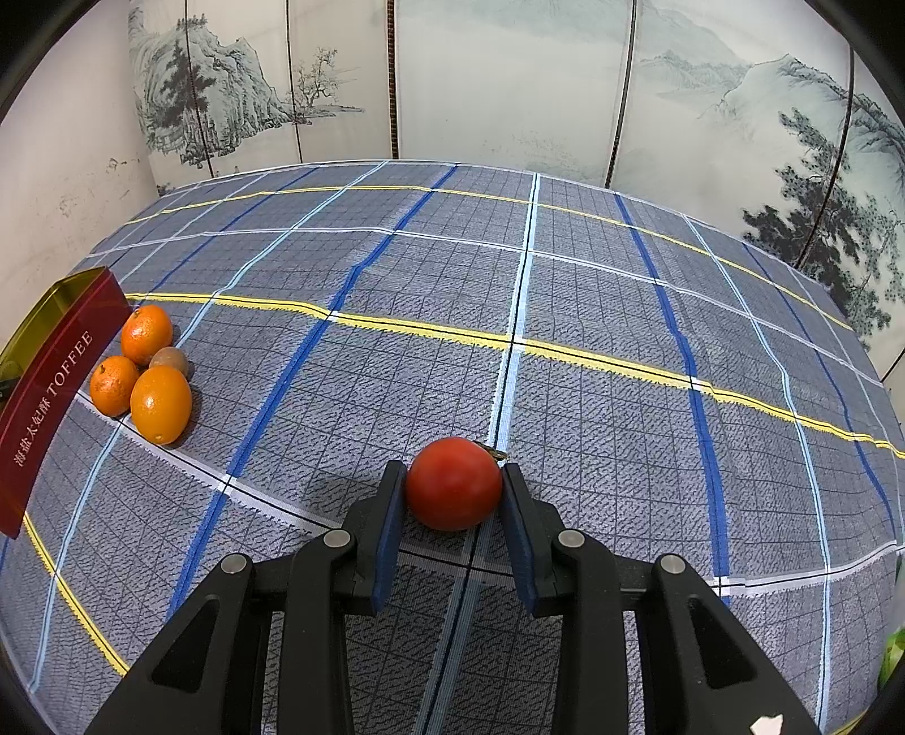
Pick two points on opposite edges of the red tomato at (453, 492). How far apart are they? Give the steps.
Actual size ≈ 3.1 cm
Opposite edges: (447, 531), (462, 437)
Apparent size = √((462 − 447)² + (531 − 437)²) = 95 px
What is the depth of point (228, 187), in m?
0.406
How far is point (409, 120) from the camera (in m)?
0.617
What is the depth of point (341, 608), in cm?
6.3
